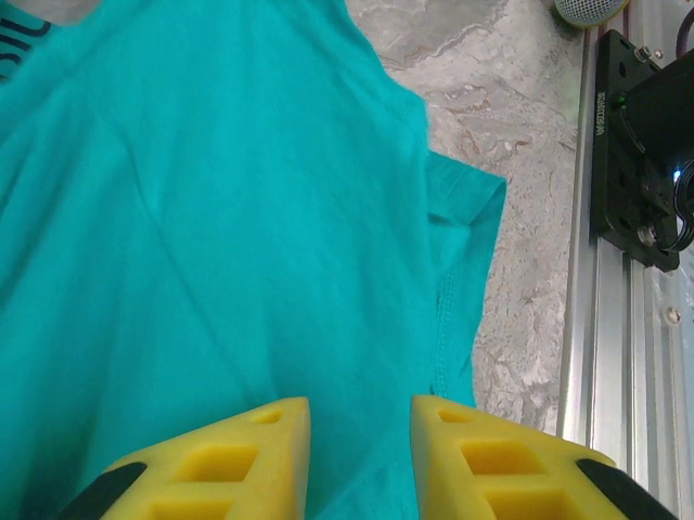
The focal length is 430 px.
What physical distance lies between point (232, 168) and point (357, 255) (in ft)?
0.182

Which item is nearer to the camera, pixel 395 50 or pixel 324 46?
pixel 324 46

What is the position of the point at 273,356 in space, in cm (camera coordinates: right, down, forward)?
(-2.6, 3.2, 14.0)

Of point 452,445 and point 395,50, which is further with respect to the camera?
point 395,50

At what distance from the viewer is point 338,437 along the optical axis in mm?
139

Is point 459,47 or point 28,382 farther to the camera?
point 459,47

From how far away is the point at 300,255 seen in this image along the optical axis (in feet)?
0.504

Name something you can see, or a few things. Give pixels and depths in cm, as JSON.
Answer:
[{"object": "metal rail", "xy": [611, 347], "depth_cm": 23.0}]

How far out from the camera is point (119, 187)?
0.445 ft

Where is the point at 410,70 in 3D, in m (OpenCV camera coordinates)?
(0.031, -0.102, 0.228)

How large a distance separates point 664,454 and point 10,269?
0.296m

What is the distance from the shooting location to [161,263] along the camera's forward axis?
0.135 metres

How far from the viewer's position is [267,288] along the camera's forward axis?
146 millimetres

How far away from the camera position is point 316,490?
0.431 feet

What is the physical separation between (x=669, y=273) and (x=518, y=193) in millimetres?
131

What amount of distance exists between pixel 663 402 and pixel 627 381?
0.029 metres

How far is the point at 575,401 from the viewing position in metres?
0.205

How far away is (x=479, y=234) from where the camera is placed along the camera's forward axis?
0.196 meters
